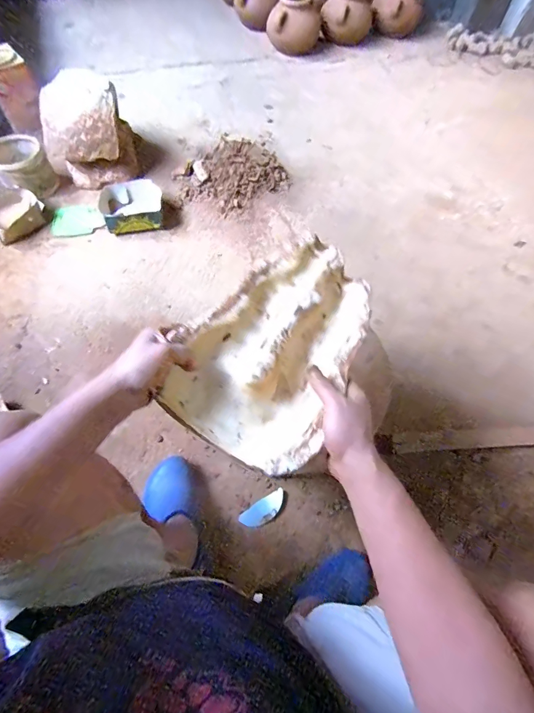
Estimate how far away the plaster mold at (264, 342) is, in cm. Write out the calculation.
Endpoints: (332, 245), (212, 444)
Real span ≈ 32.9 cm
Span in pixels = √((332 − 212)² + (444 − 245)²) = 232 px
Focal length ≈ 350 px
Distance from the camera = focal length × real span / span in pixels = 350 × 32.9 / 232 = 49.6 cm
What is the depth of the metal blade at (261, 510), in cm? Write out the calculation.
Endpoints: (239, 522), (284, 492)
Real span ≈ 12.9 cm
Span in pixels = √((284 − 239)² + (522 − 492)²) = 54 px
Distance from the camera = focal length × real span / span in pixels = 350 × 12.9 / 54 = 83.6 cm
